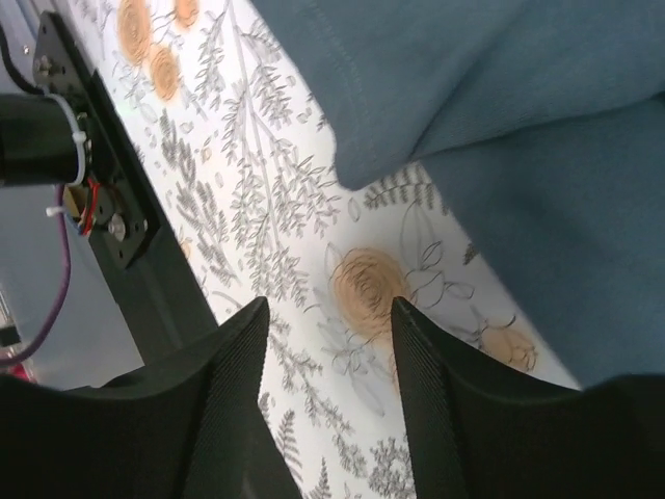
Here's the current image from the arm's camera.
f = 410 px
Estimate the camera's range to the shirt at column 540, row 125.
4.1 inches.
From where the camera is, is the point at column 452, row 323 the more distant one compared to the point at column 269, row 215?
No.
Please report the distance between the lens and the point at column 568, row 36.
3.5 inches.
